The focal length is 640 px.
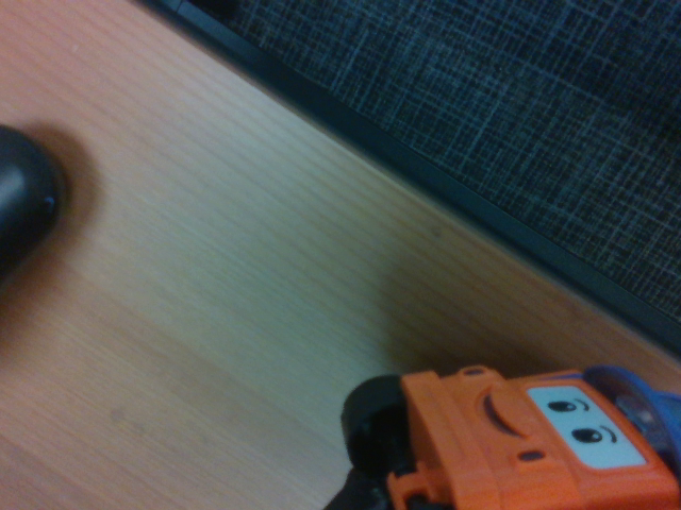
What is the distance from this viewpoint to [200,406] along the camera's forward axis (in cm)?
17.2

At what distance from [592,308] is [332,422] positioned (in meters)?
0.07

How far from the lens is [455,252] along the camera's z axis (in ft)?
0.50

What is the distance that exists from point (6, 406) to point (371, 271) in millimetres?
110

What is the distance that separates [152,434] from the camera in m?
0.18

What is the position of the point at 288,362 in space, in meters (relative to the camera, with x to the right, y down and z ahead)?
(-0.014, 0.029, 0.165)

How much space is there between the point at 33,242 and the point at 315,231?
0.07m

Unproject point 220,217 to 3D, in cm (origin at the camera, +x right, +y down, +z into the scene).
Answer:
(-3.0, -0.8, 16.0)

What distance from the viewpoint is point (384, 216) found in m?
0.15

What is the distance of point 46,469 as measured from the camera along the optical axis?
184 millimetres

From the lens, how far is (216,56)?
0.496 feet

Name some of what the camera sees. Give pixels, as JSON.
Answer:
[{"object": "toy car", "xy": [522, 439]}]

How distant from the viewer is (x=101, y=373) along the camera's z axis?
0.17m

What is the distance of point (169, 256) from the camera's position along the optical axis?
0.16 meters

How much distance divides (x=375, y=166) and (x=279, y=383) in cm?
6.1
